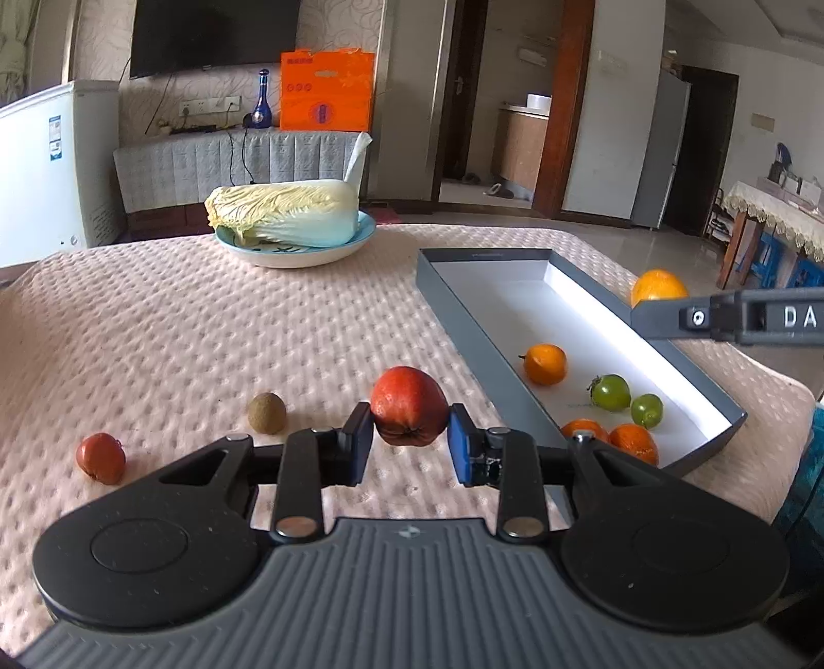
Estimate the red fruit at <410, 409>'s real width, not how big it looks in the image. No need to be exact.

3 cm wide.

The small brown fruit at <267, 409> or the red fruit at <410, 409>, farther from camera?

That would be the small brown fruit.

